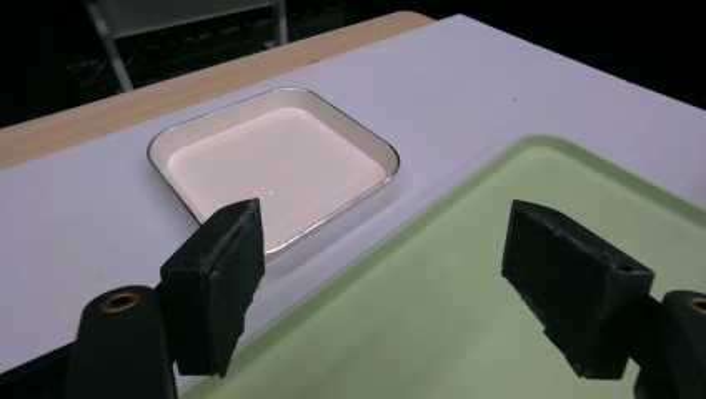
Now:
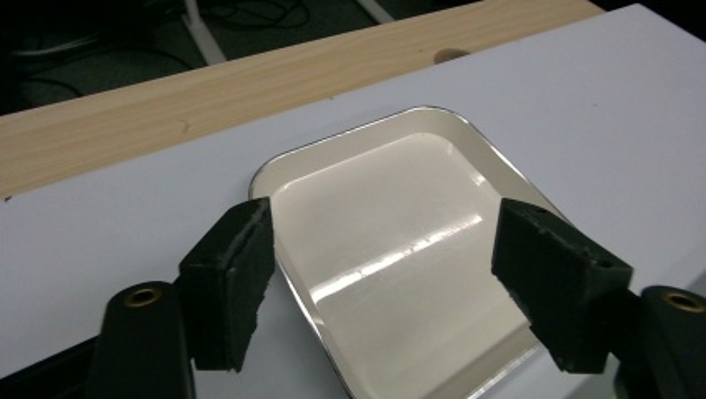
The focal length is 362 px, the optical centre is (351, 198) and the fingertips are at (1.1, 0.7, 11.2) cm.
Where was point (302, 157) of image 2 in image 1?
[187, 129]
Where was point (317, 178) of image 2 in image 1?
[202, 147]
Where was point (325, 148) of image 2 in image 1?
[207, 122]
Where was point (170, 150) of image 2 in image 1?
[89, 144]
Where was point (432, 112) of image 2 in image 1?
[291, 91]
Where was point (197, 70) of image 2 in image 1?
[114, 97]
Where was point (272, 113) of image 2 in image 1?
[171, 113]
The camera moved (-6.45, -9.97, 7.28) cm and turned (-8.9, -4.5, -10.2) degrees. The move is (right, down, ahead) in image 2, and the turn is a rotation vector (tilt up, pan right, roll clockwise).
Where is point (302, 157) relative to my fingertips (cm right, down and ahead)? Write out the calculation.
Match in image 1: (187, 129)
Lens distortion: small
Corrected for the turn = (187, 129) rotated by (8.9, 4.5, 10.2) degrees = (233, 45)
Parallax in y = 45 - 157 = -112 px
Pixels from centre = 45 - 198 = -153 px
Depth = (focal length * move down - pixels from centre * move ahead) / parallax = (362 * (-9.97) - (-153) * 7.28) / (-112) = (-3609.14 - (-1113.84)) / (-112) = -2495.3 / (-112) = 22.3 cm
Right of the camera = (x - centre x) * depth / focal length = (302 - 351) * 22.3 / 362 = -3.0 cm
Down from the camera = (y - centre y) * depth / focal length = (157 - 198) * 22.3 / 362 = -2.5 cm
From the fingertips = (right, down, depth) - fingertips = (-3.0, -2.5, 22.3) - (1.1, 0.7, 11.2) = (-4.1, -3.2, 11.1) cm
Between the fingers? no
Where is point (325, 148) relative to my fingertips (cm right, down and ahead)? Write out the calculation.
Match in image 1: (207, 122)
Lens distortion: small
Corrected for the turn = (207, 122) rotated by (8.9, 4.5, 10.2) degrees = (253, 41)
Parallax in y = 41 - 148 = -107 px
Pixels from centre = 41 - 198 = -157 px
Depth = (focal length * move down - pixels from centre * move ahead) / parallax = (362 * (-9.97) - (-157) * 7.28) / (-107) = (-3609.14 - (-1142.96)) / (-107) = -2466.18 / (-107) = 23.0 cm
Right of the camera = (x - centre x) * depth / focal length = (325 - 351) * 23.0 / 362 = -1.7 cm
Down from the camera = (y - centre y) * depth / focal length = (148 - 198) * 23.0 / 362 = -3.2 cm
From the fingertips = (right, down, depth) - fingertips = (-1.7, -3.2, 23.0) - (1.1, 0.7, 11.2) = (-2.8, -3.9, 11.8) cm
Between the fingers? no
